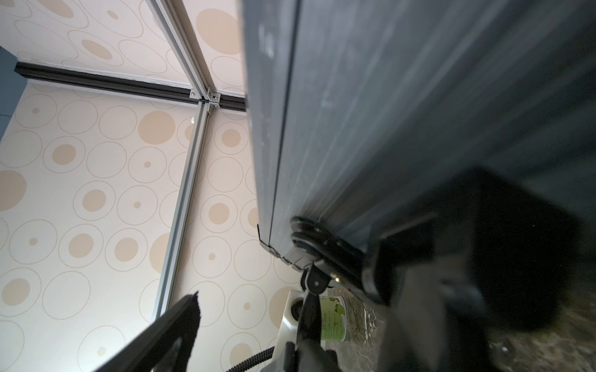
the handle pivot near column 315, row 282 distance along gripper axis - 36mm
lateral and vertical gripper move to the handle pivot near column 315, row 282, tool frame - right 12mm, down 30mm
